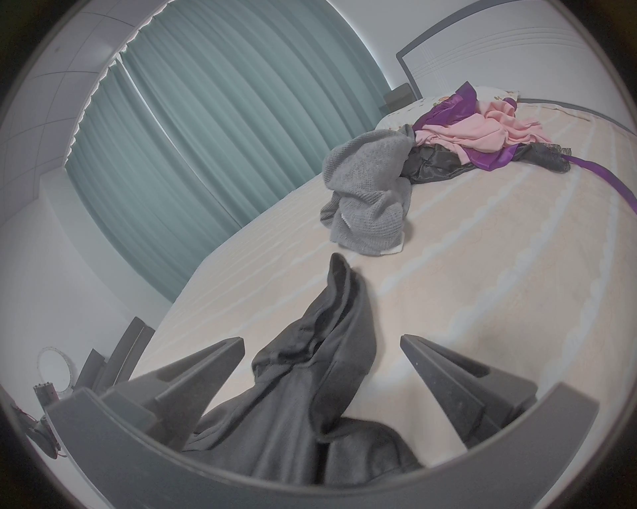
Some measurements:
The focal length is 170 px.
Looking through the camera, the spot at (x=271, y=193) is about 135.2cm away.
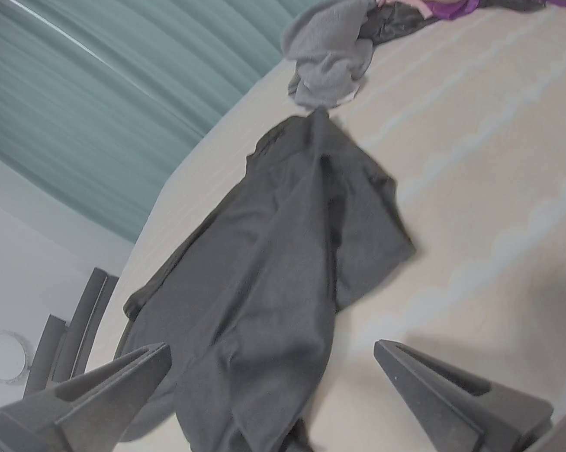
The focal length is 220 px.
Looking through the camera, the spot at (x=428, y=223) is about 12.8cm away.
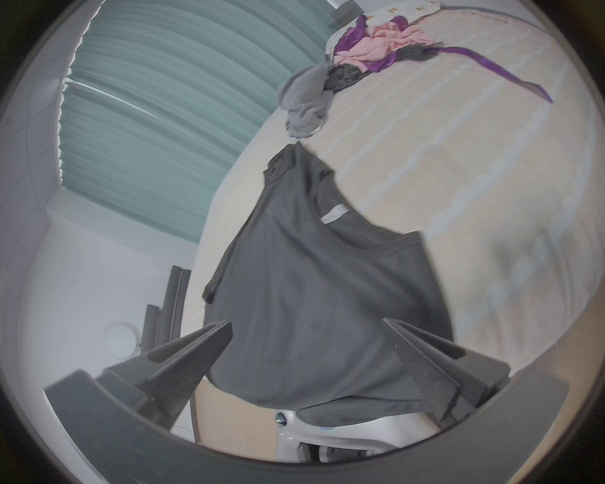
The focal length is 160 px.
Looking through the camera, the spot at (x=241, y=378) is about 24.3cm away.
